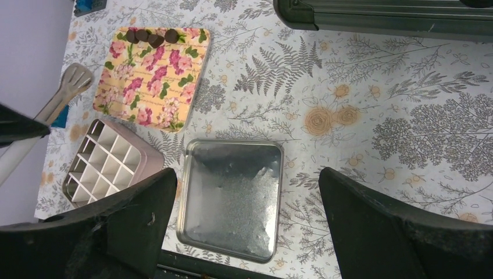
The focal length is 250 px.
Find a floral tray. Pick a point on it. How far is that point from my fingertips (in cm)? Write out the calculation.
Where the fingertips would meet: at (247, 173), depth ≈ 14.9 cm
Floral tray: at (146, 90), depth ≈ 54.5 cm
Forward = object depth − fingertip depth = 54.5 − 14.9 = 39.6 cm
Right of the fingertips ≈ -22.3 cm
Down from the fingertips ≈ -13.1 cm
Straight-line distance = √(forward² + right² + down²) = √(39.6² + (-22.3)² + (-13.1)²) = 47.3 cm
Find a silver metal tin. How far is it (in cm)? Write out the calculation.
Pixel: (233, 168)
Opposite edges: (224, 253), (237, 141)
Size in pixels = √((237 − 224)² + (253 − 141)²) = 113 px
Actual size ≈ 18.7 cm
Depth = focal length × actual size ÷ size in pixels = 250 × 18.7 ÷ 113 = 41.4 cm
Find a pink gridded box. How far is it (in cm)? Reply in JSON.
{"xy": [117, 160], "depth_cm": 47.6}
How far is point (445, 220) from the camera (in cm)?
7.0
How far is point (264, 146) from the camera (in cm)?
41.0
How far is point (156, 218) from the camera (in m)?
0.117
